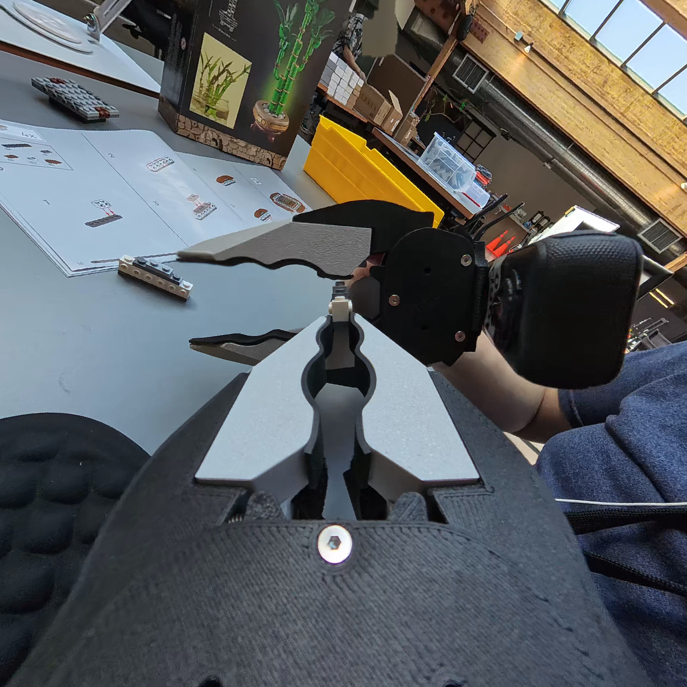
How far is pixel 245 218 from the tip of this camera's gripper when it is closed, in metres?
0.276

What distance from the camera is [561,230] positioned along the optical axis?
157.8 cm

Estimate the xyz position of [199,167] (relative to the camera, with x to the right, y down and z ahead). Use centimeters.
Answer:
(-18.8, -23.0, 37.6)

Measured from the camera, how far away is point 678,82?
4363 mm

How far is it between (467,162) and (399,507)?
2206mm

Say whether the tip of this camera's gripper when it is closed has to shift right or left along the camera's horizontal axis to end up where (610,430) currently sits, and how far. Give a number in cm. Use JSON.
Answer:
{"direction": "right", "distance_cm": 21.6}

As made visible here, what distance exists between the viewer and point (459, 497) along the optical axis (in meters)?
0.061

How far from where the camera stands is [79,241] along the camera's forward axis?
0.690 feet

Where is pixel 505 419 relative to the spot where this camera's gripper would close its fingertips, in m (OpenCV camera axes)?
(0.185, 0.101, 0.177)

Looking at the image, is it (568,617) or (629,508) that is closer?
(568,617)

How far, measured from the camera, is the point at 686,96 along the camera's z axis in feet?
14.581

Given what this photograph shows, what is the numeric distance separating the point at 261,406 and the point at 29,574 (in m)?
0.104

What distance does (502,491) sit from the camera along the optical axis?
62 millimetres

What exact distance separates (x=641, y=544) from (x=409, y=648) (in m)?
0.217

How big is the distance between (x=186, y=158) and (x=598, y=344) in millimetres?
463

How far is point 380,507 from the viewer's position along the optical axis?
19.4 centimetres

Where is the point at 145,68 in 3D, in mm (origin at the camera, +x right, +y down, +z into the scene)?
(-335, -467, 489)

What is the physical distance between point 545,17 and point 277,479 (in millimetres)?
8224

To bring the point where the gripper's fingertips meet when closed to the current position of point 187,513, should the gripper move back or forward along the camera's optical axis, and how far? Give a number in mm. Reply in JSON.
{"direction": "back", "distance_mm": 94}

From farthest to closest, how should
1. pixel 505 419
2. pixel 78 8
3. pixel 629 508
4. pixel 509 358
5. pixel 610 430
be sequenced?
pixel 78 8, pixel 505 419, pixel 610 430, pixel 629 508, pixel 509 358

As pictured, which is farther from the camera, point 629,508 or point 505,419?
point 505,419

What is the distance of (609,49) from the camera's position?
4711 mm

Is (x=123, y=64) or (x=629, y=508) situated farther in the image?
(x=123, y=64)

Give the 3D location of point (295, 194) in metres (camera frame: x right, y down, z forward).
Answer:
(-0.085, -0.265, 0.511)

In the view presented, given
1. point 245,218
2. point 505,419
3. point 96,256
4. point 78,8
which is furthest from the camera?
point 78,8

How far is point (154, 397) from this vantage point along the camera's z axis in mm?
173

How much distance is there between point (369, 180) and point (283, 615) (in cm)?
63.7
